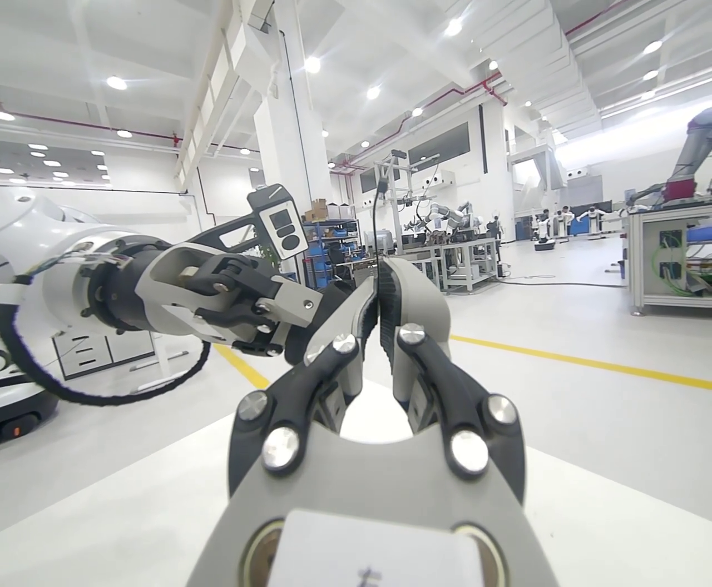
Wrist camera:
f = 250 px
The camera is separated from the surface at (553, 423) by 1.3 m.
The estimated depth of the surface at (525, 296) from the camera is 3.4 m.
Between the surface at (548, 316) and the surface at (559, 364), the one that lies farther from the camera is the surface at (548, 316).
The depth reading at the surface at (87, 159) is 6.0 m.
